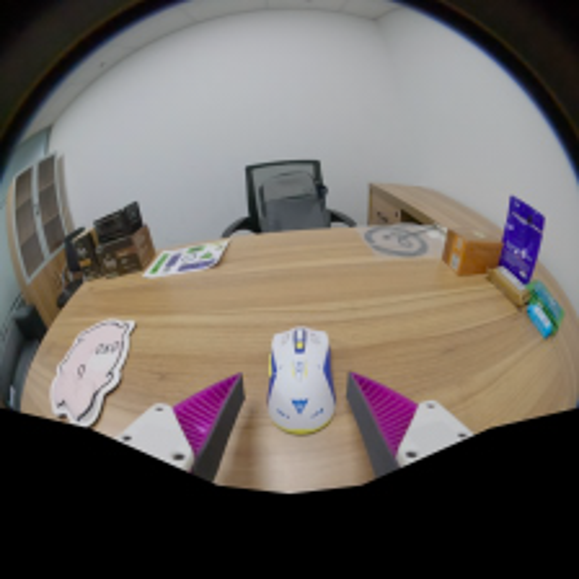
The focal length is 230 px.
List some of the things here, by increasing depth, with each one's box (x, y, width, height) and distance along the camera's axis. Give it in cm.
white computer mouse: [266, 326, 70, 108]; 18.0 cm
brown box: [442, 227, 59, 50]; 32.7 cm
brown box: [96, 225, 59, 54]; 45.4 cm
sticker sheet: [357, 222, 90, 36]; 49.2 cm
sticker sheet: [142, 240, 88, 39]; 49.9 cm
black mesh office chair: [222, 160, 135, 78]; 106.3 cm

